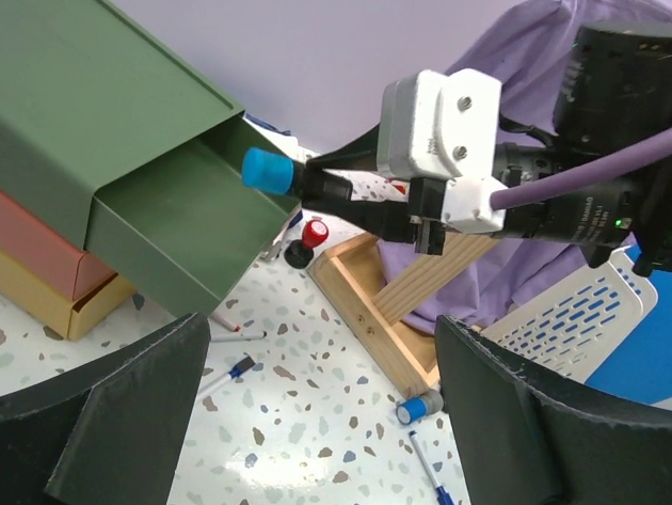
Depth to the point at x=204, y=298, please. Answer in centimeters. 28.9cm
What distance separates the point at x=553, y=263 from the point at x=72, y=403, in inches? 27.9in
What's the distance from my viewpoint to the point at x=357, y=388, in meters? 0.549m
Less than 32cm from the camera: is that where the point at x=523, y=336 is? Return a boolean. false
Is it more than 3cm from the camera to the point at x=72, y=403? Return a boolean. true
